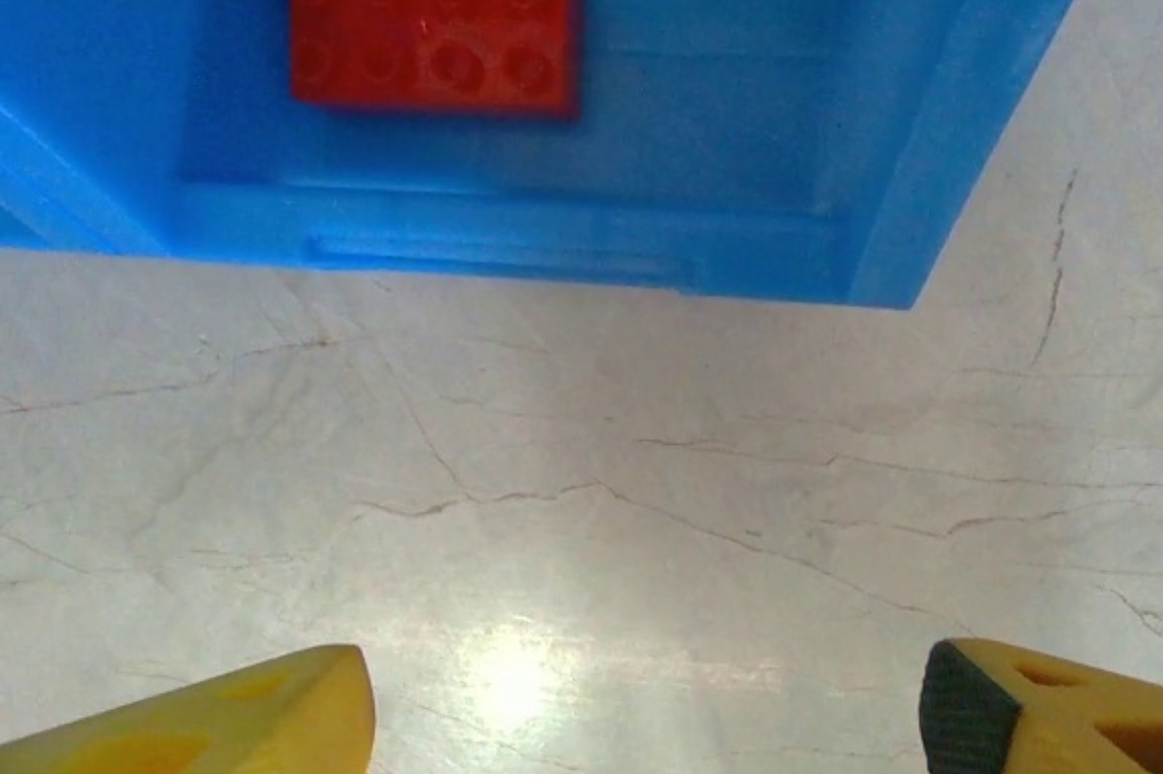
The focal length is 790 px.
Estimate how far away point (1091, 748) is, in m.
0.065
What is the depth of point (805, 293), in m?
0.139
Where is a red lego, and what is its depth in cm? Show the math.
Position in the image: (428, 33)
Edges: (290, 34), (578, 37)
Size in pixels = sqrt((578 - 290)**2 + (37 - 34)**2) = 288 px
Actual size ~ 6.5 cm
Depth = focal length * actual size / size in pixels = 790 * 6.5 / 288 = 17.8 cm
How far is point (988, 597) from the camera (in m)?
0.200
